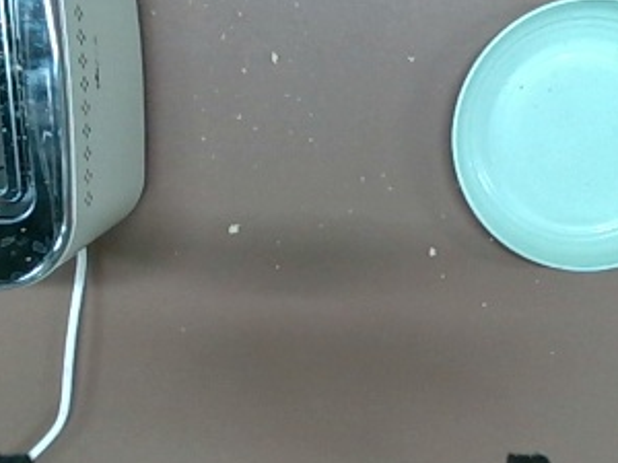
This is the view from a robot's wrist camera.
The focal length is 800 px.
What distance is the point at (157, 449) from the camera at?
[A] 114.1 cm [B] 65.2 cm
[B] 65.2 cm
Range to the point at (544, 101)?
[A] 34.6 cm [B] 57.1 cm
[B] 57.1 cm
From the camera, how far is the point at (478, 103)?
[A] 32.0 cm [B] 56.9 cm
[B] 56.9 cm
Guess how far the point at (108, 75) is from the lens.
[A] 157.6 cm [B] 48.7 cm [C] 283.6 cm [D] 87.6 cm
[B] 48.7 cm
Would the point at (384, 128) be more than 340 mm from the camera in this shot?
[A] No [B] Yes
[B] Yes
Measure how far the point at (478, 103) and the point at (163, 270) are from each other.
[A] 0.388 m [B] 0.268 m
[B] 0.268 m
